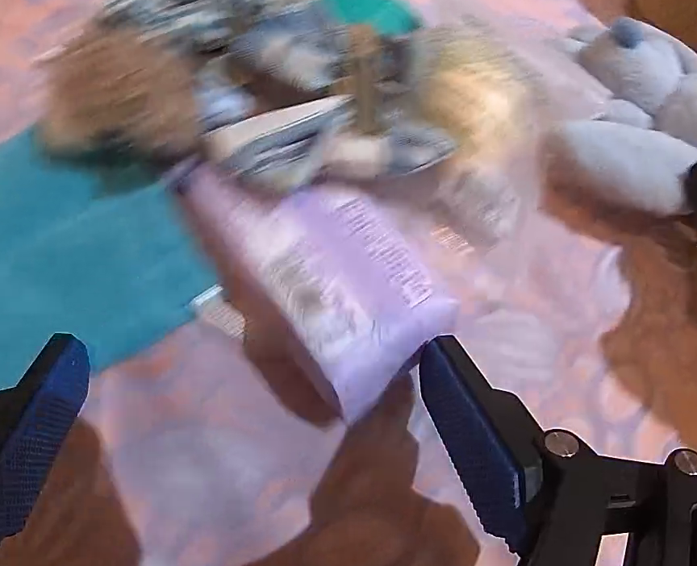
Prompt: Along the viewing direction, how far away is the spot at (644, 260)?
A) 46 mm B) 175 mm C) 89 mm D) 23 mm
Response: B

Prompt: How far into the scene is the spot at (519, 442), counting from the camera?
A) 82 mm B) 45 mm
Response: A

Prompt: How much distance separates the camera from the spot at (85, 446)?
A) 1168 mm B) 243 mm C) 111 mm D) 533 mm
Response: C

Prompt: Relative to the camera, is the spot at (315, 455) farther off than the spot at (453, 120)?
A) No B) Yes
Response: A

